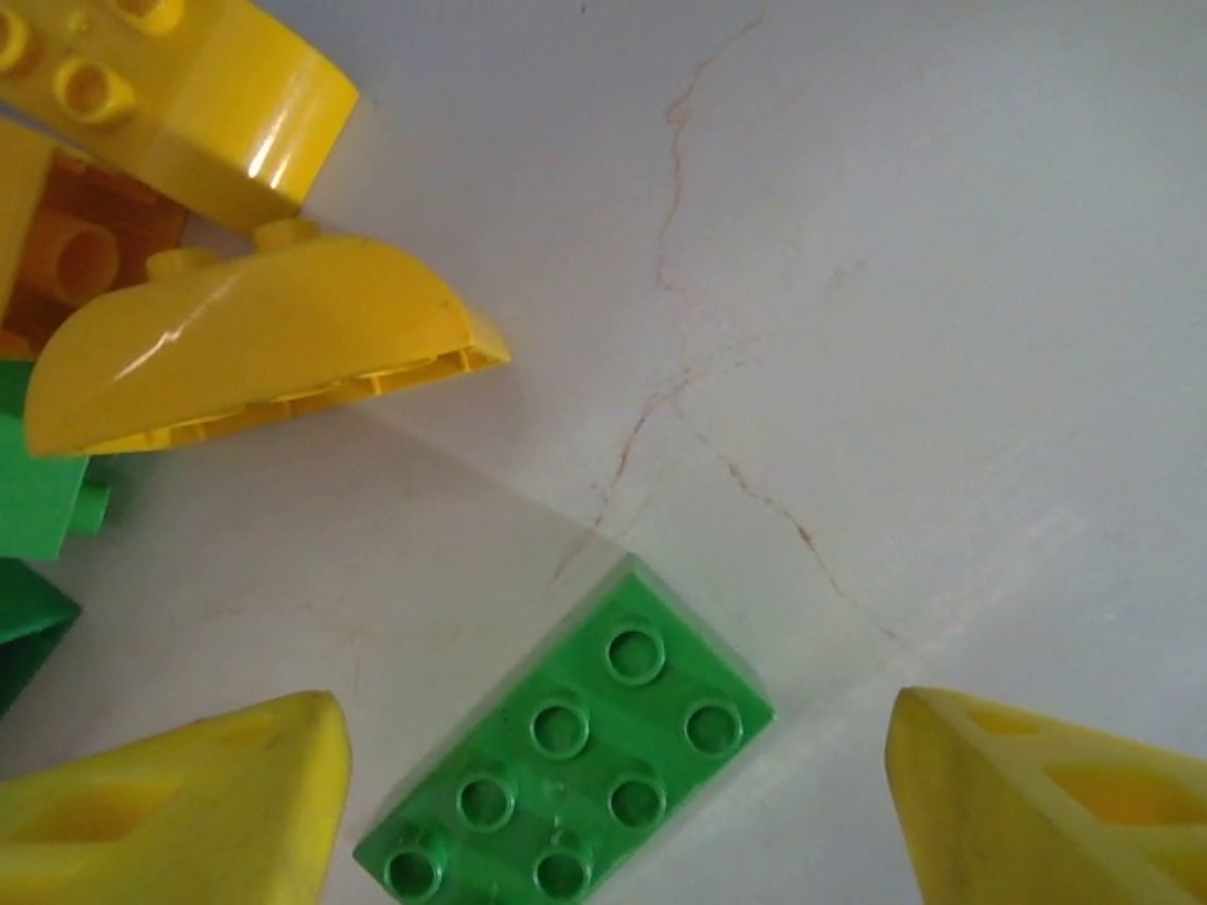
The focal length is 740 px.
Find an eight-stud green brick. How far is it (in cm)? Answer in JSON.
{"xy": [638, 706], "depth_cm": 11.1}
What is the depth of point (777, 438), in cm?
12.9
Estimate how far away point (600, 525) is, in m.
0.130
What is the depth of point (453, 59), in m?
0.127
